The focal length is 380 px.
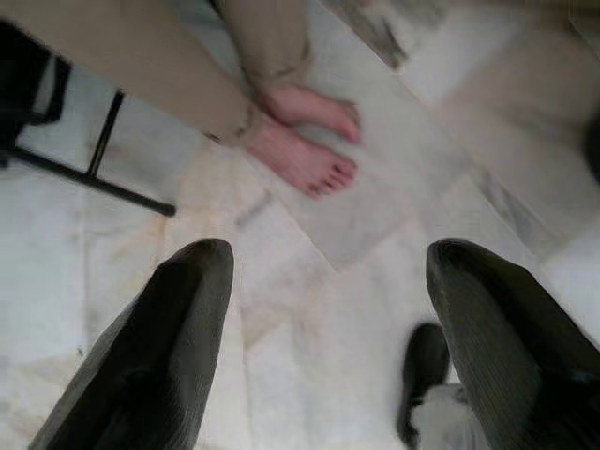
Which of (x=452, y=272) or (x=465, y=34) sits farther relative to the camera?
(x=465, y=34)

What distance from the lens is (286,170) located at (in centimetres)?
68.9

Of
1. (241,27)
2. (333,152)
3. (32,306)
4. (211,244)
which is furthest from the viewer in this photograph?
(32,306)

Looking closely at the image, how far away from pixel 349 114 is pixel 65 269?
0.666 metres

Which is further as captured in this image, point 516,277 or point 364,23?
point 364,23

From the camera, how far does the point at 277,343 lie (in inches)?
26.52

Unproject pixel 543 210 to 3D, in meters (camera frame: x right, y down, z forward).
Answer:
(0.416, -0.020, 0.651)

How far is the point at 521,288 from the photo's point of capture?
69mm

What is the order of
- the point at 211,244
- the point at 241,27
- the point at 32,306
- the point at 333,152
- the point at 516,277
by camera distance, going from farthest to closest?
1. the point at 32,306
2. the point at 333,152
3. the point at 241,27
4. the point at 211,244
5. the point at 516,277

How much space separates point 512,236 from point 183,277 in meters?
0.687

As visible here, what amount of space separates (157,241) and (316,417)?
0.443 meters

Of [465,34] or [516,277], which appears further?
[465,34]

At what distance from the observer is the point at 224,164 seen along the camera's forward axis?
74.9 cm

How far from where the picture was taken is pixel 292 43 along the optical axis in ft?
1.758

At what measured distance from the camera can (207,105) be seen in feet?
1.637

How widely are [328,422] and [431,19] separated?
2.567 feet

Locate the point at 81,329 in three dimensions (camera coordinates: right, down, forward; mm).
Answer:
(-451, 219, 771)

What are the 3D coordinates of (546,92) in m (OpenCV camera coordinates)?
(0.500, -0.266, 0.773)

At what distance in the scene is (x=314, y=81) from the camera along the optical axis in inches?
29.37

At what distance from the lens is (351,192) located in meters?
0.695

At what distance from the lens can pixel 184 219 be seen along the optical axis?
74.8 centimetres

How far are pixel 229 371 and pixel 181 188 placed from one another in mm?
363

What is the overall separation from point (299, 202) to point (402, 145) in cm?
21.7
